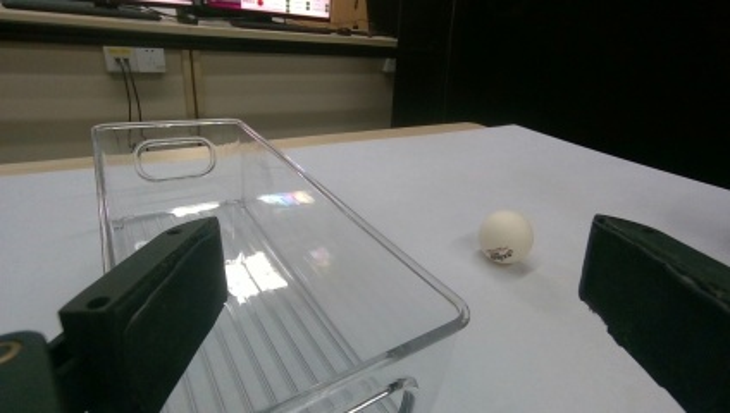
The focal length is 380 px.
The white ping-pong ball at (505,229) stays where it is. Does the tray at (327,341) need to move up or down in the image to get there?
=> up
The white ping-pong ball at (505,229) narrower than 0.09 m? True or false?
=> True
From the camera's view, to reach the tray at (327,341), which way must the white ping-pong ball at (505,229) travel horizontally?
=> left
